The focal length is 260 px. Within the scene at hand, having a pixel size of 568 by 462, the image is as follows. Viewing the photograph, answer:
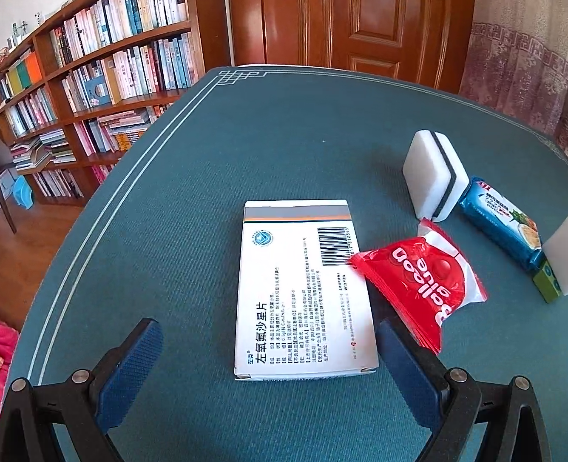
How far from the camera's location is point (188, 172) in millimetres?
213

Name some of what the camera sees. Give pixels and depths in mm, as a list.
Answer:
- white medicine box [303, 285]: 123 mm
- red balloon-glue packet [422, 281]: 117 mm
- table [193, 183]: 203 mm

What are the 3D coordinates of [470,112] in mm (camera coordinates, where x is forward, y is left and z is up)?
(322, -311, 201)

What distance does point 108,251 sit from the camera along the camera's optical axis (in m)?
0.16

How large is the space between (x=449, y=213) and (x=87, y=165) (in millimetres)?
1435

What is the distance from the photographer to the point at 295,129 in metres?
0.25

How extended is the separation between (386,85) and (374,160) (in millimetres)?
231

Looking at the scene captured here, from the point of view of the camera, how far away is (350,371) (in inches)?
3.84

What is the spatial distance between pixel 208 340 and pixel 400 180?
0.617 ft

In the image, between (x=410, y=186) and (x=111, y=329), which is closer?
(x=111, y=329)

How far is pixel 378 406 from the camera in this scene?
10.2 cm

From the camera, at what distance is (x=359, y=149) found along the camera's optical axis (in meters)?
0.23

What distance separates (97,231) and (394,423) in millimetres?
238

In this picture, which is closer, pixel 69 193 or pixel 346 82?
pixel 346 82

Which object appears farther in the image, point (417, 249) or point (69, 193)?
point (69, 193)

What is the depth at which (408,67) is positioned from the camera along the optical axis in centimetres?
72.4

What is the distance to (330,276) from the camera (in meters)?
0.13

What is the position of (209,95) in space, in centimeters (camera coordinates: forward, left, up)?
(32.3, 10.2, 19.3)
